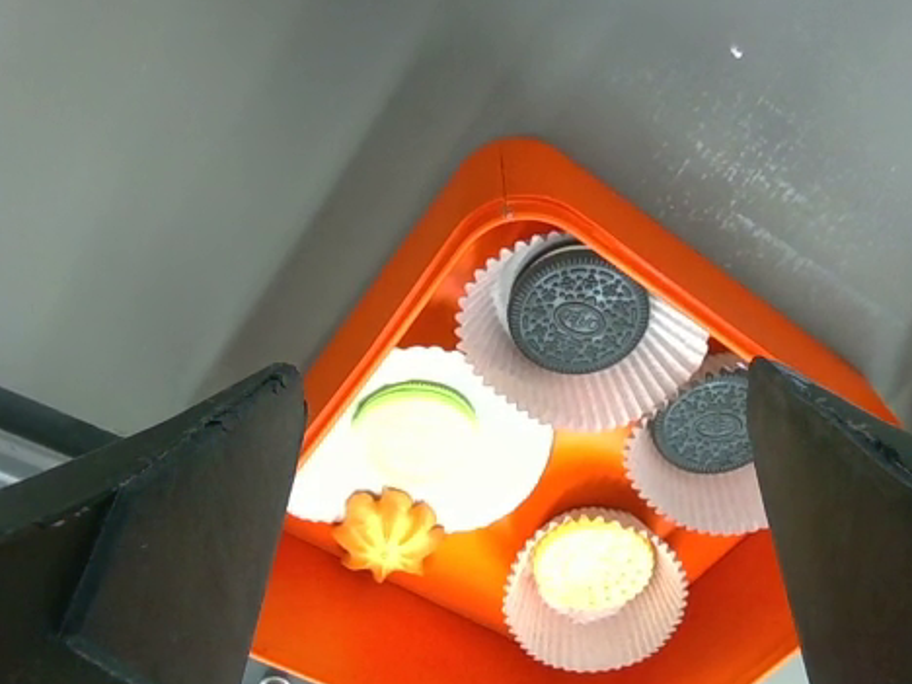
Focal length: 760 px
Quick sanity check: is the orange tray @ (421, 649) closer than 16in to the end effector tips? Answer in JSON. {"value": true}
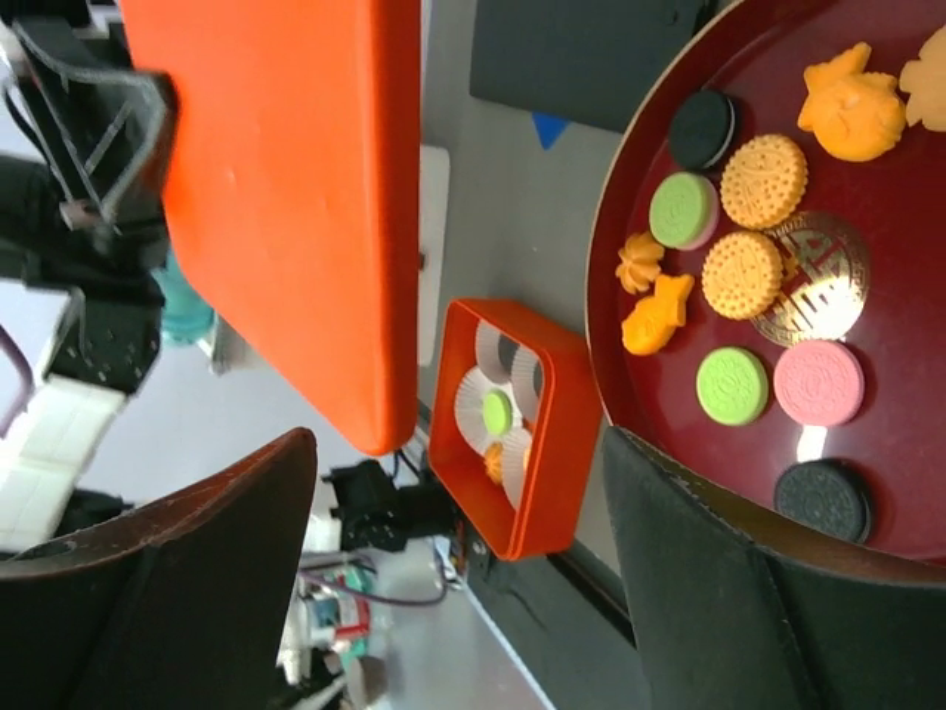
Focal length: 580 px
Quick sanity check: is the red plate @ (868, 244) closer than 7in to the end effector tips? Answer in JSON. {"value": false}
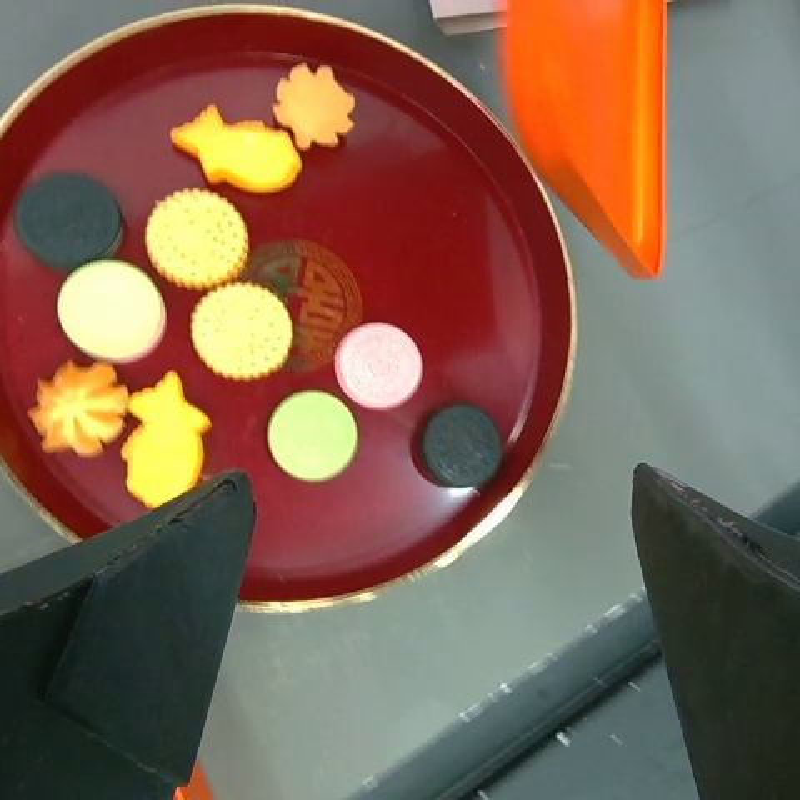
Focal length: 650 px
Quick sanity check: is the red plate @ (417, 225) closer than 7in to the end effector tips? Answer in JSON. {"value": false}
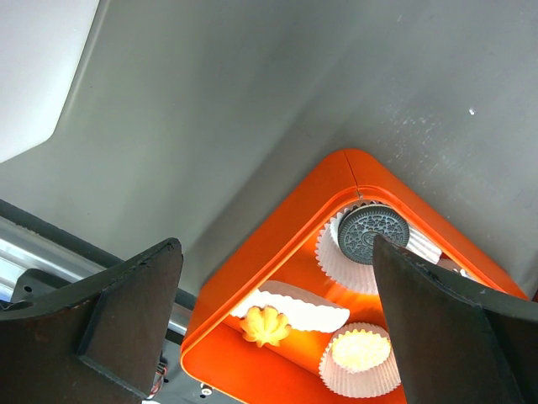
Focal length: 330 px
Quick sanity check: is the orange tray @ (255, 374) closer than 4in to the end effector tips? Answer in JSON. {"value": false}
